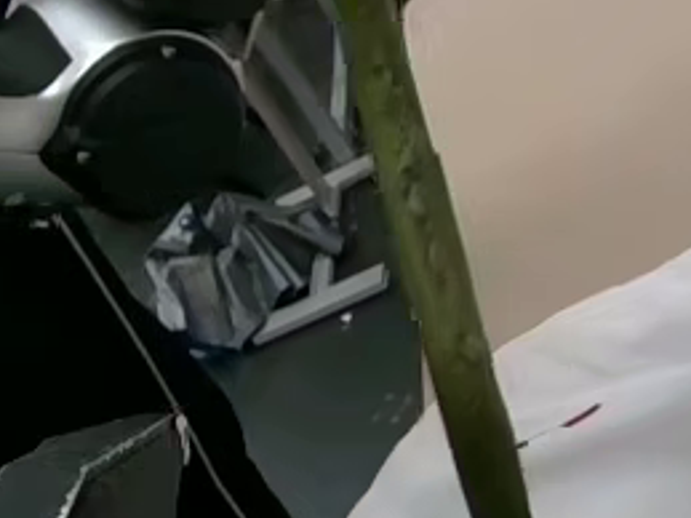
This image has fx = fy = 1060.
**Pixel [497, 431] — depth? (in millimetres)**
87 millimetres

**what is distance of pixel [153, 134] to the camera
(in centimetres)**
35.6 centimetres

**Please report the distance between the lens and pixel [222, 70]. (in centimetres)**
36.6 centimetres

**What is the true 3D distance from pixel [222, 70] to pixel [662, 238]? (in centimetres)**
16.4 centimetres

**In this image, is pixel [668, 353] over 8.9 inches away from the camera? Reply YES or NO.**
YES

